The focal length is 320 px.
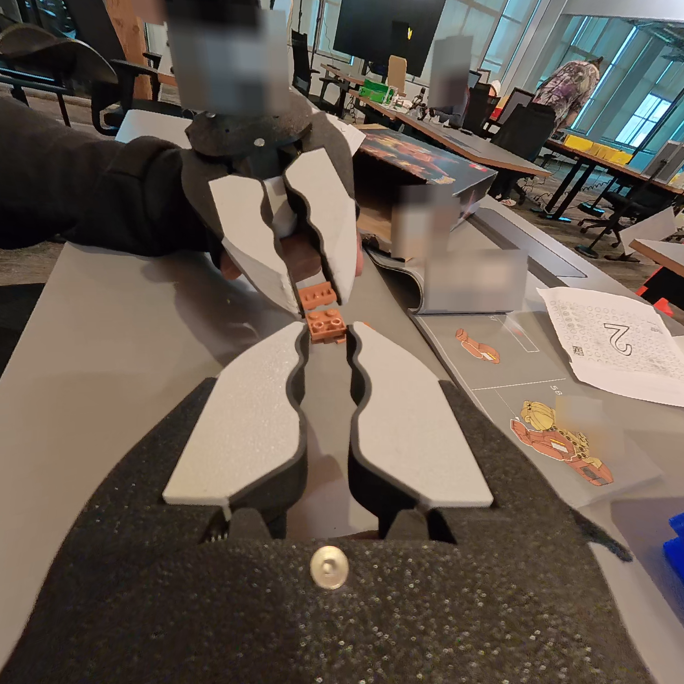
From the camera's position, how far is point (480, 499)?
6.4cm

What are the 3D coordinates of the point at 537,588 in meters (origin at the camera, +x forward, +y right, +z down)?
(0.052, 0.031, 0.040)

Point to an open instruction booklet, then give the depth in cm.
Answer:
(523, 380), 28.8 cm

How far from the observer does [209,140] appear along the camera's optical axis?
17.8 centimetres

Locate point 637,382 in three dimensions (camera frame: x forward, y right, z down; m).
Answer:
(0.325, 0.289, 0.040)

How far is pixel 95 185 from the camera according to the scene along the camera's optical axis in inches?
9.57

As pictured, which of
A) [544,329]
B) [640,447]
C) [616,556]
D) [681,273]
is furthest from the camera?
[681,273]

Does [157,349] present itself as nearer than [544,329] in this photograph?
Yes

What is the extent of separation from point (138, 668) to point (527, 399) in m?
0.29

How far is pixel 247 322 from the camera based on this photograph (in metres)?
0.26

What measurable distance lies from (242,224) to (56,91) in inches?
19.51

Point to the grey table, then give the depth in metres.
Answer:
(114,339), 0.209 metres

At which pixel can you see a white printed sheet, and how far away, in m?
[621, 339], 0.372 m

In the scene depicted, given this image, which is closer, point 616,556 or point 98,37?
point 616,556

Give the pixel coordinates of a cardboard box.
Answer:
(421, 163)

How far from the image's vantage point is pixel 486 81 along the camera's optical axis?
5045 mm

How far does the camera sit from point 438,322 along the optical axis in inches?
12.49

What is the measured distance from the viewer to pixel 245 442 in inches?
2.88

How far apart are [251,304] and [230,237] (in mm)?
121

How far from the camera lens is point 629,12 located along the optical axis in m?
5.13

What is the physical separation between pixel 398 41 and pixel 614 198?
2980 millimetres
